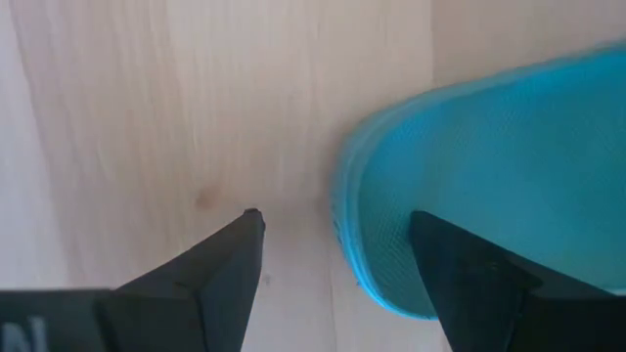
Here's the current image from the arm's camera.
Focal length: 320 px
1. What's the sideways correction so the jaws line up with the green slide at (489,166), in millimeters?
55mm right
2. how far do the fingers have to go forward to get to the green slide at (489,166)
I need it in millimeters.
15mm
